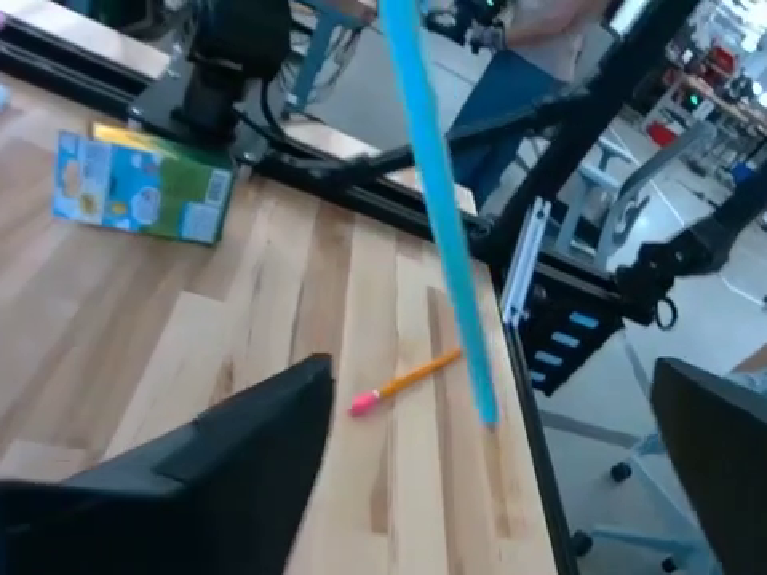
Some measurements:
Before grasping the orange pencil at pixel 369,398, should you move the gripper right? Nope
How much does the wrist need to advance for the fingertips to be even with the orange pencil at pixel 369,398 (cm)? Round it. 27 centimeters
